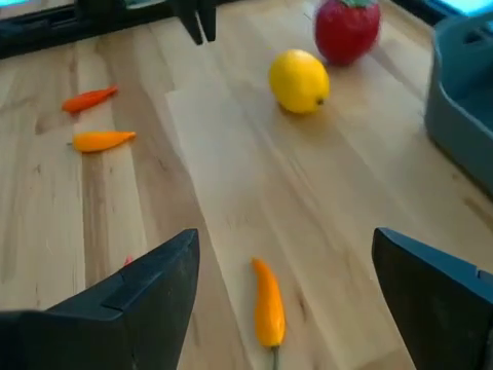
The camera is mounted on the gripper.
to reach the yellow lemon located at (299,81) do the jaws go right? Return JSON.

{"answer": true}

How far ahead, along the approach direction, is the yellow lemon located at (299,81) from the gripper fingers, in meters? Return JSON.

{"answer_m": 0.201}

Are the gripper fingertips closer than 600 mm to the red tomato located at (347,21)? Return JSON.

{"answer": true}

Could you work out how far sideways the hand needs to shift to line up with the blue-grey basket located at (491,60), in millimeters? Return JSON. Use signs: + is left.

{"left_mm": -184}

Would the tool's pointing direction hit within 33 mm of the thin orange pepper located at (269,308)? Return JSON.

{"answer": false}

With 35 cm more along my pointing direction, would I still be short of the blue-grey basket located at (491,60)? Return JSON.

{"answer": false}

